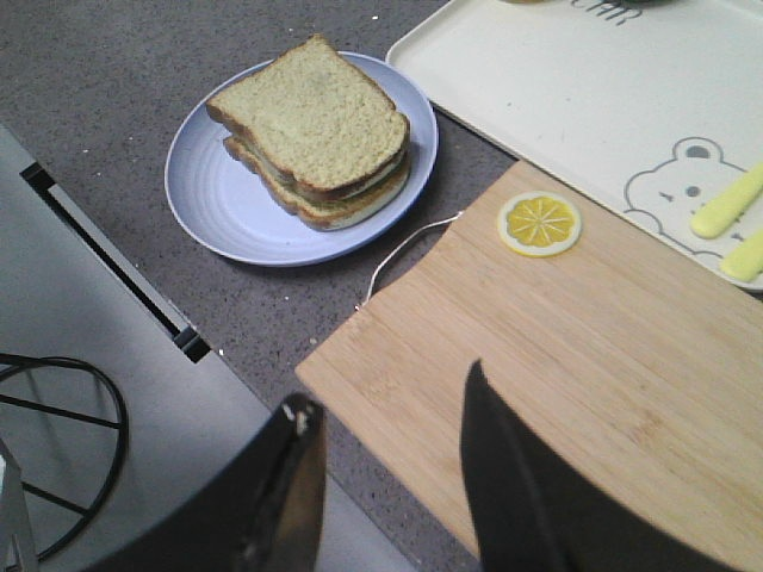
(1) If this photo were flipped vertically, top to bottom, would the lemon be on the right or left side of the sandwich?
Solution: Right.
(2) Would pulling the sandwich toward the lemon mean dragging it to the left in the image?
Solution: No.
